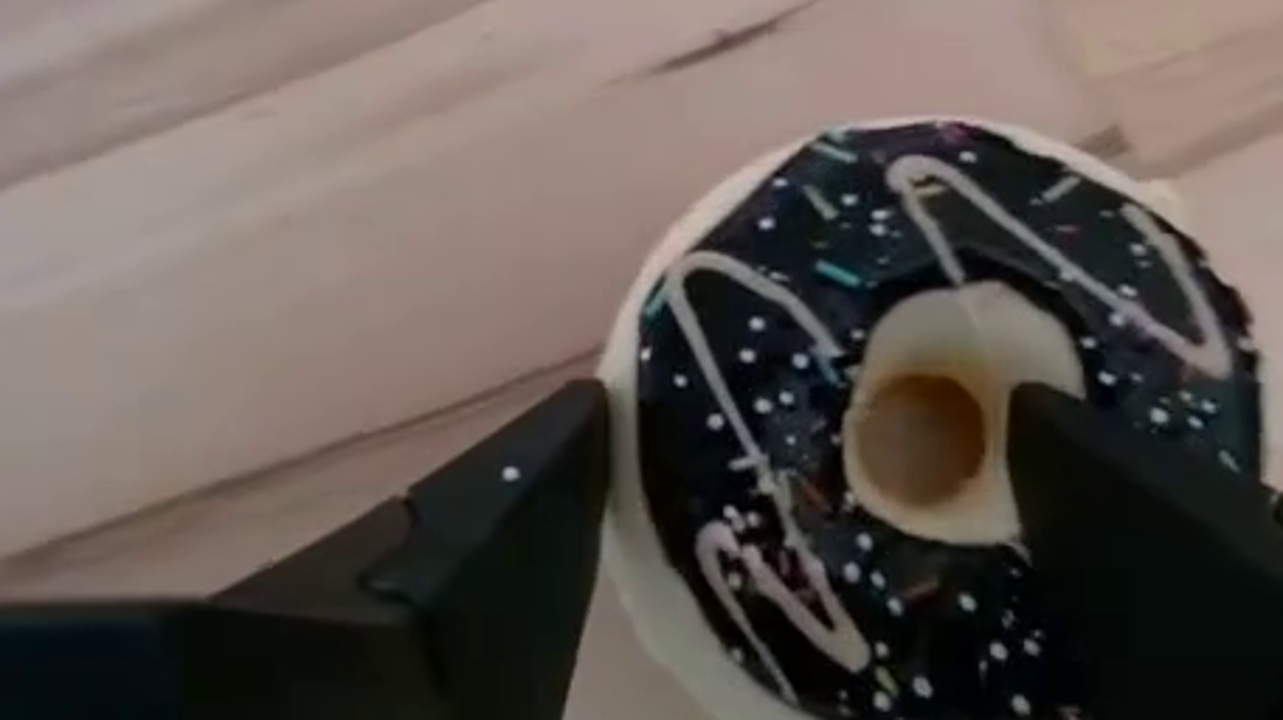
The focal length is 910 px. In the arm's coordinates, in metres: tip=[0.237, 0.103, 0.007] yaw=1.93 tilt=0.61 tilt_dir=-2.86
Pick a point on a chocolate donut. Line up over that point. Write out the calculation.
Chocolate donut: pixel (792, 493)
Spot straight below the gripper: (814, 432)
Offset right in the picture ≈ -0.004 m
Offset up in the picture ≈ -0.008 m
Picture right, in the arm's axes = (cos(yaw), sin(yaw)) = (cos(1.93), sin(1.93)) = (-0.352, 0.936)
Picture up, in the arm's axes = (-sin(yaw), cos(yaw)) = (-0.936, -0.352)
Move = offset right × picture right + offset up × picture up = -0.004 × (-0.352, 0.936) + (-0.008) × (-0.936, -0.352) = (0.009, -0.001) m
New position = tip + move = (0.237, 0.103) + (0.009, -0.001) = (0.246, 0.102) m
Distance to move = √(0.009² + (-0.001)²) = 0.009 m
Lined up to begin with (within 0.02 m)? 0.009 < 0.02, so yes
